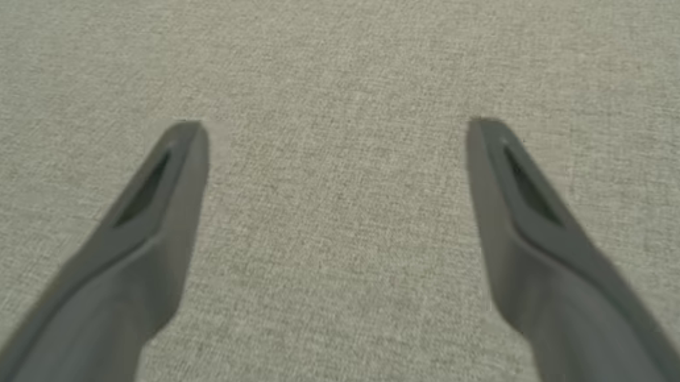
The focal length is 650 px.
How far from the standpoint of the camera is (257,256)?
222mm

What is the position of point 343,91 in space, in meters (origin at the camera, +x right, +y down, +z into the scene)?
(0.002, -0.042, 0.275)

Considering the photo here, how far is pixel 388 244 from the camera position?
0.219 meters

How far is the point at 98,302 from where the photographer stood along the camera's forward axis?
77mm

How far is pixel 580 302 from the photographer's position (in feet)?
0.260

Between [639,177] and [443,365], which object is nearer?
[443,365]

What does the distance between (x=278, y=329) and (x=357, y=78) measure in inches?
4.73

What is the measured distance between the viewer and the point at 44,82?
1.007ft

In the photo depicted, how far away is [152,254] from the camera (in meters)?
0.085

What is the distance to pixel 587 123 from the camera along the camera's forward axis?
9.65 inches

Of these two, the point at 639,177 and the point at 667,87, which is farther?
the point at 667,87

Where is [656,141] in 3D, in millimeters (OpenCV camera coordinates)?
(113, -18, 235)

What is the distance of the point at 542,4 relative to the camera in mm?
310

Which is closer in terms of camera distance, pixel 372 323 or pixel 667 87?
pixel 372 323

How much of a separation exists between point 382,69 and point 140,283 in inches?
8.43

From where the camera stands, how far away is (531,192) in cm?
9.5

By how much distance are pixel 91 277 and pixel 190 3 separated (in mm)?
298

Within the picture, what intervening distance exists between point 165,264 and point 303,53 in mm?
223

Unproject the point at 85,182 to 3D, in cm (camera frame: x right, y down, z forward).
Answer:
(-10.1, -0.3, 25.6)

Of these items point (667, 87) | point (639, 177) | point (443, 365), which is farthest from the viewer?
point (667, 87)

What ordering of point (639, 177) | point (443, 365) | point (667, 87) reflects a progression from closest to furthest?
point (443, 365) → point (639, 177) → point (667, 87)

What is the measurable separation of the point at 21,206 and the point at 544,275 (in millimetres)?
224

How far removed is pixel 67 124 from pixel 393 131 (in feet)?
0.474
